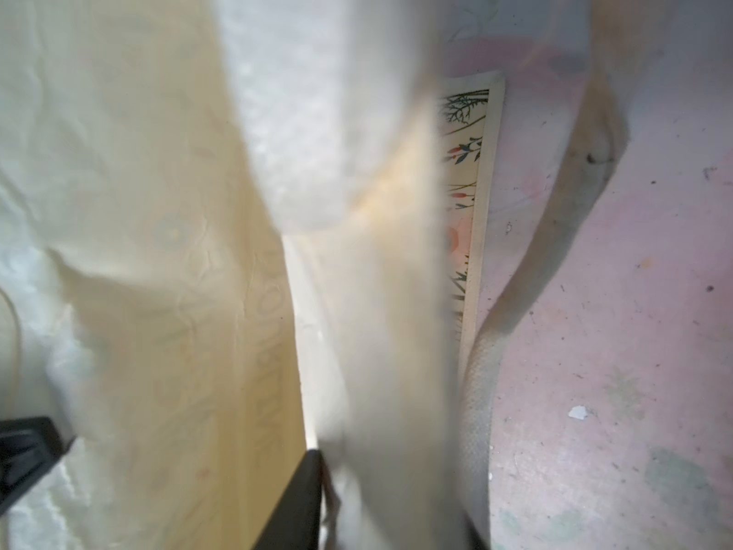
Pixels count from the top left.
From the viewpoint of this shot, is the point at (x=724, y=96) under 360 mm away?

yes

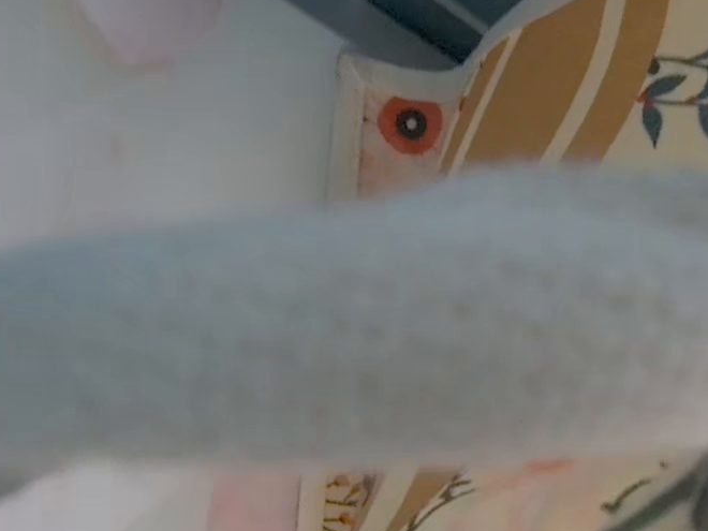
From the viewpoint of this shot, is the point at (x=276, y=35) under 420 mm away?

yes

